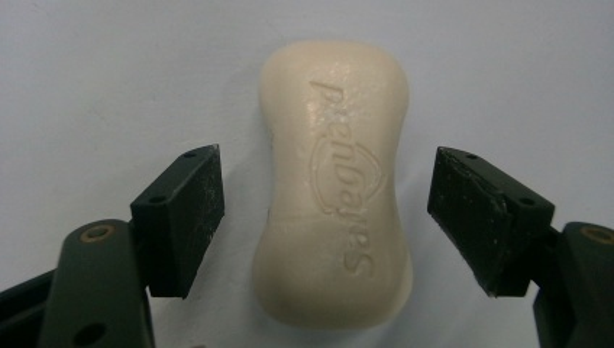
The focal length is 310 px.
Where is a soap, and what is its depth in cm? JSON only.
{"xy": [330, 273], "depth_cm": 9.0}
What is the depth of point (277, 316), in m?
0.097
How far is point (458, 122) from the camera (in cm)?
13.4
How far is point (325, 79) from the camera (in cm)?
9.8
